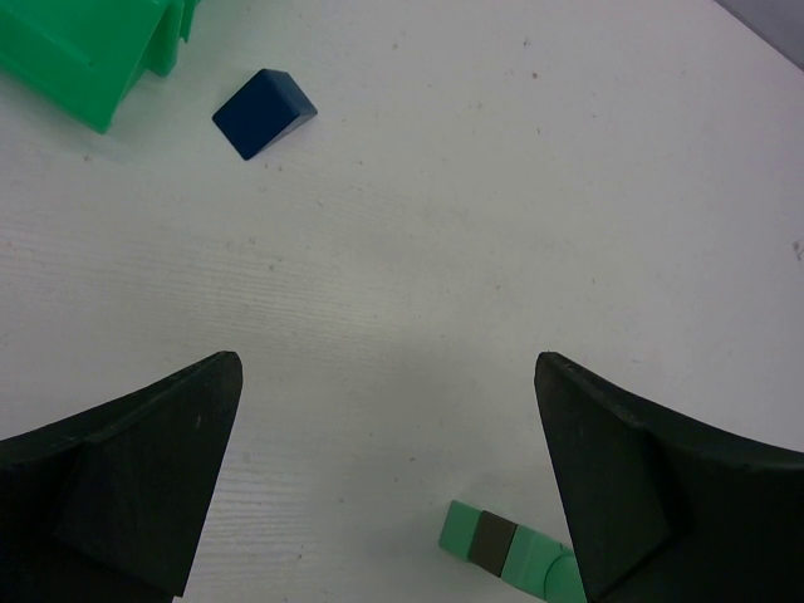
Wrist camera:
Distance from the claw tips to the bright green plastic bin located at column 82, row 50 is estimated at 18.4 centimeters.
The Euclidean distance from the gripper fingertips to the dark blue block is 18.3 centimeters.
